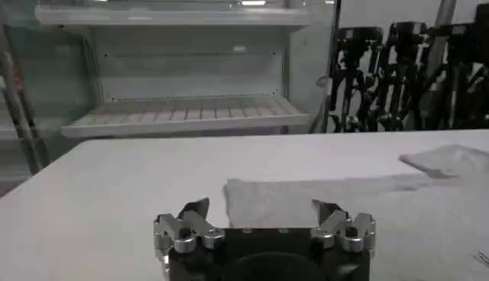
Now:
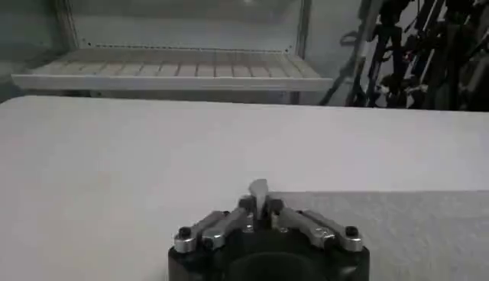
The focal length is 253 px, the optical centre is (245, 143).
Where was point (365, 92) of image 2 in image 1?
[340, 122]
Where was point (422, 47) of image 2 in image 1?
[381, 84]
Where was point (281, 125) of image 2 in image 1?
[263, 148]
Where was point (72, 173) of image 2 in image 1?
[136, 180]
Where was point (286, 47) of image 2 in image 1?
[273, 90]
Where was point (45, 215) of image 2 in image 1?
[129, 199]
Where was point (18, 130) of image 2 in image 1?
[94, 160]
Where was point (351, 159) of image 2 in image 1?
[306, 164]
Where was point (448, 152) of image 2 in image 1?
[373, 157]
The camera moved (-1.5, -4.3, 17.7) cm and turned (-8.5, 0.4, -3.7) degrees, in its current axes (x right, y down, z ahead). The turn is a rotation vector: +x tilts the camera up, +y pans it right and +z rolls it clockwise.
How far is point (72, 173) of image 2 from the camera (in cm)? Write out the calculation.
Match in image 1: (136, 180)
Lens distortion: small
Corrected for the turn = (136, 180) rotated by (8.5, -0.4, 3.7) degrees = (134, 135)
Shift in x = 134 - 72 = 62 px
Pixels from centre = 134 - 245 = -111 px
Depth = (focal length * move right - pixels from centre * move ahead) / shift = (253 * (-1.5) - (-111) * 17.7) / 62 = (-379.5 - (-1964.7)) / 62 = 1585.2 / 62 = 25.6 cm
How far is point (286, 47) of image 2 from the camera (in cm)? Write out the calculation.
Match in image 1: (273, 90)
Lens distortion: small
Corrected for the turn = (273, 90) rotated by (8.5, -0.4, 3.7) degrees = (277, 51)
Shift in x = 277 - 286 = -9 px, too small to triangulate
Depth ~ 108.6 cm
